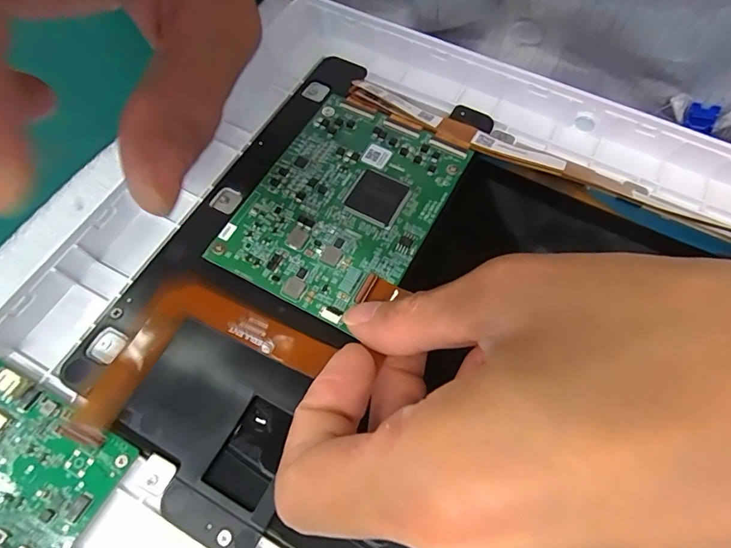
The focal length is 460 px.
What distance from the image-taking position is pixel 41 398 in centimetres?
15.8

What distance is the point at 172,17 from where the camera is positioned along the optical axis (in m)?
0.115

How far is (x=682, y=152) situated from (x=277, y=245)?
6.96 inches

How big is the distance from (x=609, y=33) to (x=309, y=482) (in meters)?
0.241

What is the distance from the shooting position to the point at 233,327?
165 millimetres

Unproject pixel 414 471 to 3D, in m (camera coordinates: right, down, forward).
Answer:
(0.009, 0.036, 0.082)

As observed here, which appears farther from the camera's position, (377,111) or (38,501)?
(377,111)

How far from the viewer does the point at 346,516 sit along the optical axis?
0.305 ft

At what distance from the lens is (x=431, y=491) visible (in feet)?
0.261

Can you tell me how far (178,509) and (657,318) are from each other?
5.56 inches

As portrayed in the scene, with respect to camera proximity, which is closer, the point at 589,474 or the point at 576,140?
the point at 589,474

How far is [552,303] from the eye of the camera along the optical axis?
9.8cm

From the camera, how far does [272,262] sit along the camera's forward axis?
0.563 ft

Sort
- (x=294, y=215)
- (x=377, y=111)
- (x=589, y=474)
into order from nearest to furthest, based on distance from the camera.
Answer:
1. (x=589, y=474)
2. (x=294, y=215)
3. (x=377, y=111)

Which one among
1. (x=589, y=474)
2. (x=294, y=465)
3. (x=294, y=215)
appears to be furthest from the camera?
(x=294, y=215)

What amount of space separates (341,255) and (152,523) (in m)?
0.105

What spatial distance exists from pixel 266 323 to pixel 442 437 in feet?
0.320

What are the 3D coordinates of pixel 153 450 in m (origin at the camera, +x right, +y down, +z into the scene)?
(-0.068, 0.057, 0.151)

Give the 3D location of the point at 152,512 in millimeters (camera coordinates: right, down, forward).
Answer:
(-66, 74, 145)

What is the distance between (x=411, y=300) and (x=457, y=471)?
0.063 meters

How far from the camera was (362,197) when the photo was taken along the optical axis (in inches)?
7.22

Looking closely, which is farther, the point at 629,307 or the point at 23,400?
the point at 23,400

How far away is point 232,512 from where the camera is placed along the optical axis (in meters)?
0.141
